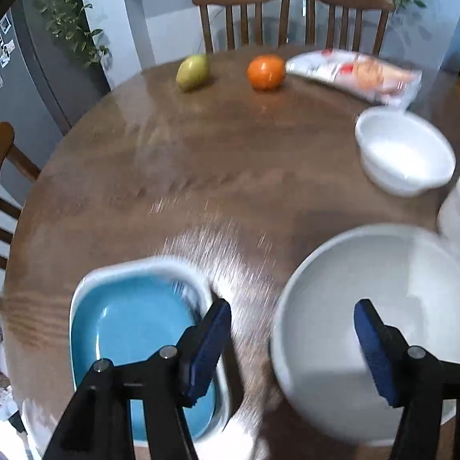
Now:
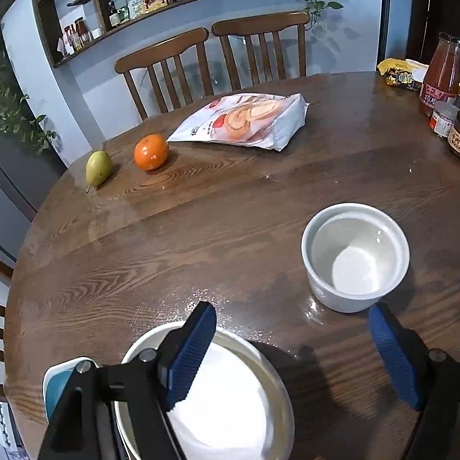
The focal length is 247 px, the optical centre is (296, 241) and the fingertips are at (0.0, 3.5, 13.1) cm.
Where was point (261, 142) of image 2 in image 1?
[389, 99]
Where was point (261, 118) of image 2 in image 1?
[393, 79]
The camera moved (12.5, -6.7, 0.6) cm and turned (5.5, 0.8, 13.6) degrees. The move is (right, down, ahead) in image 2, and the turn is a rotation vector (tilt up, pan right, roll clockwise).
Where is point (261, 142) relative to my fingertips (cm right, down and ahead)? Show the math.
In image 1: (389, 99)
Lens distortion: too large to triangulate
Depth by eye ≈ 30.8 cm
Right of the camera ≈ -4.6 cm
Down from the camera ≈ -13.3 cm
Offset = (right, down, depth) - fingertips = (-4.6, -13.3, 30.8) - (0.0, 3.5, 13.1) = (-4.6, -16.8, 17.7) cm
Is that point where the fingertips would close? no
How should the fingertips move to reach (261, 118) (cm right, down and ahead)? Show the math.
In image 1: (393, 79)
Lens distortion: too large to triangulate
Depth by eye ≈ 29.5 cm
Right of the camera ≈ -4.5 cm
Down from the camera ≈ -16.3 cm
Offset = (right, down, depth) - fingertips = (-4.5, -16.3, 29.5) - (0.0, 3.5, 13.1) = (-4.5, -19.8, 16.4) cm
Is that point where the fingertips would close? no
